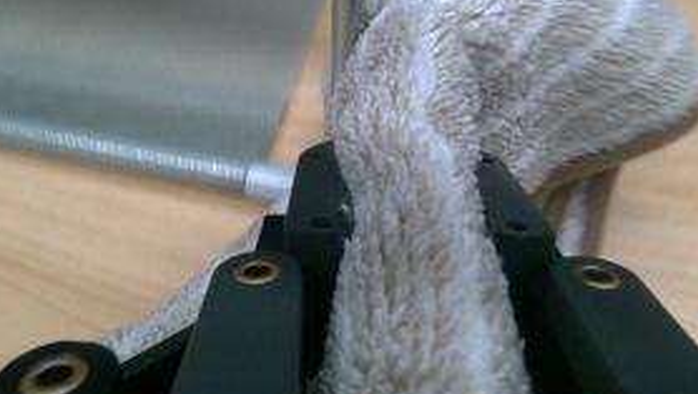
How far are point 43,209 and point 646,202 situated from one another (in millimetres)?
186

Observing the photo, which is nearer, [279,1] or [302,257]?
[302,257]

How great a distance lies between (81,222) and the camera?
0.525 feet

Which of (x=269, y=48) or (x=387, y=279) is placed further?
(x=269, y=48)

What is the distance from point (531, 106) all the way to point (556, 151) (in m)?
0.014

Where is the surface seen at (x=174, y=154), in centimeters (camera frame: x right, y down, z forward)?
(-5.6, -1.4, 17.5)

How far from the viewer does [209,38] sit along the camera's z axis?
0.206 meters

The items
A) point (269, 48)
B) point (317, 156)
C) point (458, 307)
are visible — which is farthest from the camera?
point (269, 48)

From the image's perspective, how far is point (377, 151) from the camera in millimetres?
89

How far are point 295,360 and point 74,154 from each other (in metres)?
0.145

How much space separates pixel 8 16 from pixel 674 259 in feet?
0.823

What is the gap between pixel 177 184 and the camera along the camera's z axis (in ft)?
0.554

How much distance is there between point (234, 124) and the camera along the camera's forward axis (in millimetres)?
183

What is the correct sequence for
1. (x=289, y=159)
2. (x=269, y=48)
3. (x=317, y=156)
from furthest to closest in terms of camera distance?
(x=269, y=48) → (x=289, y=159) → (x=317, y=156)

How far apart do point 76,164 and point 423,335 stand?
143 millimetres

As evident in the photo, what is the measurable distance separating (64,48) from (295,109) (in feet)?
0.301

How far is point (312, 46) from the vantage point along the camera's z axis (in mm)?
206

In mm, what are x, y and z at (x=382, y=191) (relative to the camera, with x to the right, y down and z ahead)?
(5, -1, 84)

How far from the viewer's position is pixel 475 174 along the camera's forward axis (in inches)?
3.64

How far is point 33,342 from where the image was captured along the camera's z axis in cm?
14.1

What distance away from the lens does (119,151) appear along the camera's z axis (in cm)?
17.5

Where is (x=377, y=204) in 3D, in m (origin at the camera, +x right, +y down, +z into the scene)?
(0.004, 0.001, 0.083)

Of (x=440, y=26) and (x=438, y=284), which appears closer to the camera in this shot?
(x=438, y=284)
